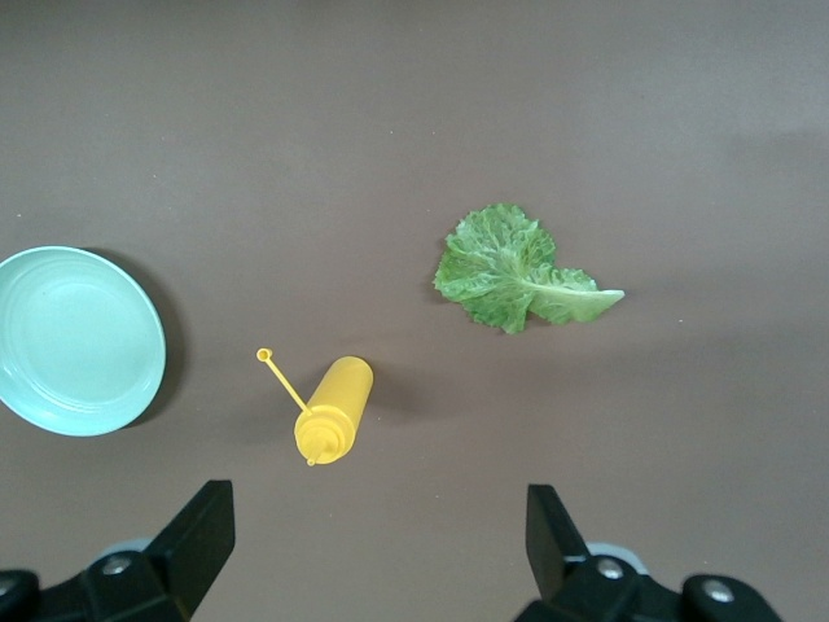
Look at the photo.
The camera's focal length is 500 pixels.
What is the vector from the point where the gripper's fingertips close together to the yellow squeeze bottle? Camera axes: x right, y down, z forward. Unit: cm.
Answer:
[-5.8, 2.6, 21.5]
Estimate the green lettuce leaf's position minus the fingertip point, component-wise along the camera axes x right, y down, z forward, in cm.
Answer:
[8.7, -10.2, 32.0]
